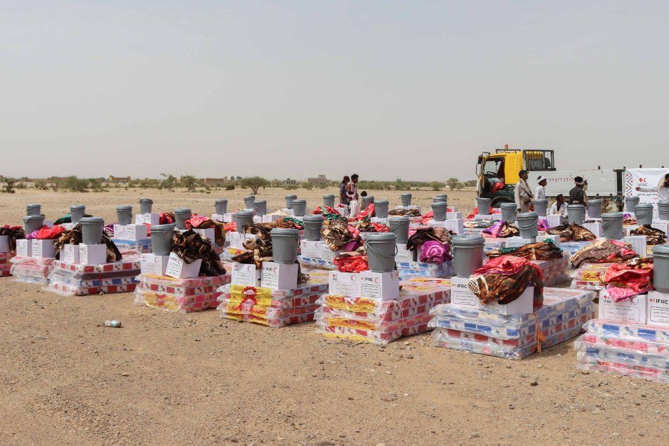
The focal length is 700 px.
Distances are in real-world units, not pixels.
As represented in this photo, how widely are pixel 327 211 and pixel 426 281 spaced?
8.54 m

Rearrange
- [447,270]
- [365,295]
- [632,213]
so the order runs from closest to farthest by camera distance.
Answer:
[365,295]
[447,270]
[632,213]

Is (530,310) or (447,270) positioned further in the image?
(447,270)

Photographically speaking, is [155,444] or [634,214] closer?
[155,444]

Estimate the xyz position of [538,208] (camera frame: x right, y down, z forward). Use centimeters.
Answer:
(436, -30, 1497)

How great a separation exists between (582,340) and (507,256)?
3.36 ft

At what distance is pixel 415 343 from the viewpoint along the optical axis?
7.21 m

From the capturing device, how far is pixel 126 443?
477 centimetres

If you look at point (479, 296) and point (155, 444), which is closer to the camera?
point (155, 444)

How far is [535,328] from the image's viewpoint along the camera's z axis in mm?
6782

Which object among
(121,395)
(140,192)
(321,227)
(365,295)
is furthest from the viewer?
(140,192)

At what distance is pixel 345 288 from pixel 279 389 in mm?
1889

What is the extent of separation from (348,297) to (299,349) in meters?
0.80

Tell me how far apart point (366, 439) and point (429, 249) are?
4.95 m

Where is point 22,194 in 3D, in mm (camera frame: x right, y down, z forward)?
(-20266, -1820, 44995)

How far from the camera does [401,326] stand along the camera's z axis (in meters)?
7.41

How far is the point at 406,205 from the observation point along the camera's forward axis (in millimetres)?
20247

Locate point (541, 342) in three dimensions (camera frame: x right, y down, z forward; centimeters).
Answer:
(200, 115, 684)

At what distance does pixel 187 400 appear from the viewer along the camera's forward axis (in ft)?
18.5

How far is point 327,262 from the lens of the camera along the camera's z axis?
40.2ft

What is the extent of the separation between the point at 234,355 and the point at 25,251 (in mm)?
6092

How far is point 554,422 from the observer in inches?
201

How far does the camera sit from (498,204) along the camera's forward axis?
22991mm
